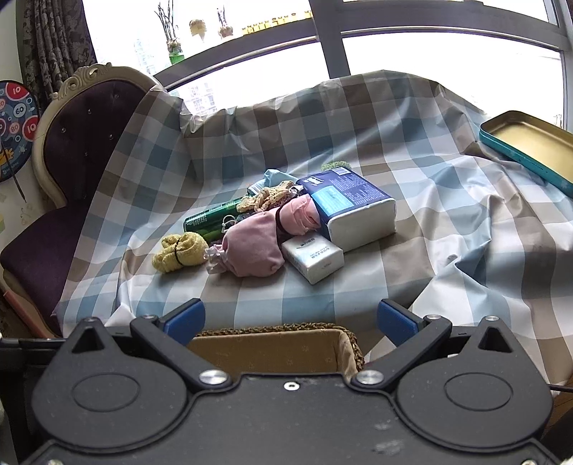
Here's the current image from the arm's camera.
[request] Work out whether the spot at pixel (x=359, y=194) or the spot at pixel (x=96, y=161) is the more distant one.
[reply] spot at pixel (x=96, y=161)
[request] is the camera less than 200 mm away from the spot at pixel (x=218, y=300)
(yes/no)
[reply] No
[request] distance camera the spot at pixel (x=226, y=35)
In mm, please.
[reply] 716
